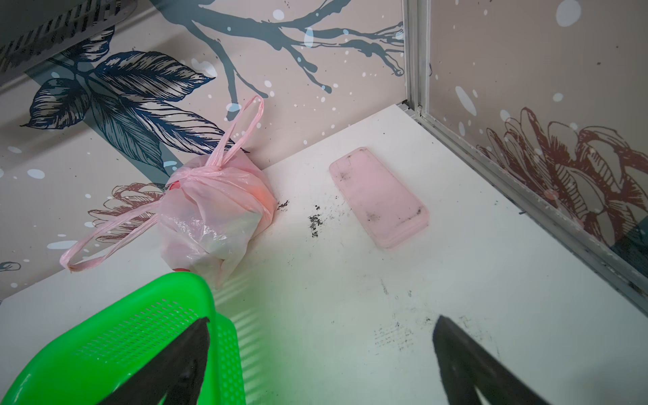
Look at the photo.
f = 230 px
> Give a pixel on a flat pink slab, and its distance along the optical axis in cm. If it isn't there, say 'n/a'.
x=379, y=196, 37 cm
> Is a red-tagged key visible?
no
> Give the pixel coordinates of the plastic bag. If it isn't there, say 'n/a'.
x=213, y=207
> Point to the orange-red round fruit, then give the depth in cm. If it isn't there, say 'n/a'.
n/a
> Where in the image can you see the knot? If it isn't there, say 'n/a'.
x=207, y=172
